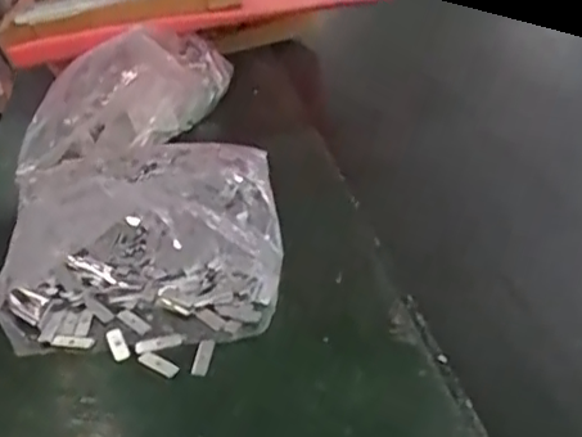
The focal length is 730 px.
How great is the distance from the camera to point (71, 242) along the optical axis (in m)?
0.440

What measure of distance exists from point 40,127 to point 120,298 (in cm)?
20.0

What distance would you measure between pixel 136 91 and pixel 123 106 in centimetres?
1.7

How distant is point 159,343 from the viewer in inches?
15.32

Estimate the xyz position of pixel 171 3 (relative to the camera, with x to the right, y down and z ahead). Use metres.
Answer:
(-0.098, -0.177, 0.594)

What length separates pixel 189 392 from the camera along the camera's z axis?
1.185 ft

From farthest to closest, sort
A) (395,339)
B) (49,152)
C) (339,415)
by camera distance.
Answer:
(49,152), (395,339), (339,415)

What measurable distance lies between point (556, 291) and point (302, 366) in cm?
20.2

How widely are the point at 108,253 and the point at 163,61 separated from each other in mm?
174

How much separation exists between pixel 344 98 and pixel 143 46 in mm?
158

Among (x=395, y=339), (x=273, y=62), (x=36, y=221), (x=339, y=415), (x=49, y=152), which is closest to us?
(x=339, y=415)

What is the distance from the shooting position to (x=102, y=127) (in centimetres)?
57.6

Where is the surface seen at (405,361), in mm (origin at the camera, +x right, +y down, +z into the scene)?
(57, 71, 363)

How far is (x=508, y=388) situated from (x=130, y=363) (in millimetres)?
308

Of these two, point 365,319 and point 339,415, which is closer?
point 339,415

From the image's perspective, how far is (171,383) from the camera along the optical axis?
0.368m

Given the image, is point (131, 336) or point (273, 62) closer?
point (131, 336)

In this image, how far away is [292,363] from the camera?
1.235 feet

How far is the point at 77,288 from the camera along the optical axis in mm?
428

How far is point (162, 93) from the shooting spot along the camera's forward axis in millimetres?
560

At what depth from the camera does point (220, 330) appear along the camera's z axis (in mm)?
399

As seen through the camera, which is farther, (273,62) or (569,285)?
(273,62)

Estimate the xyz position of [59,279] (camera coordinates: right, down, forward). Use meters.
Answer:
(-0.139, 0.037, 0.431)
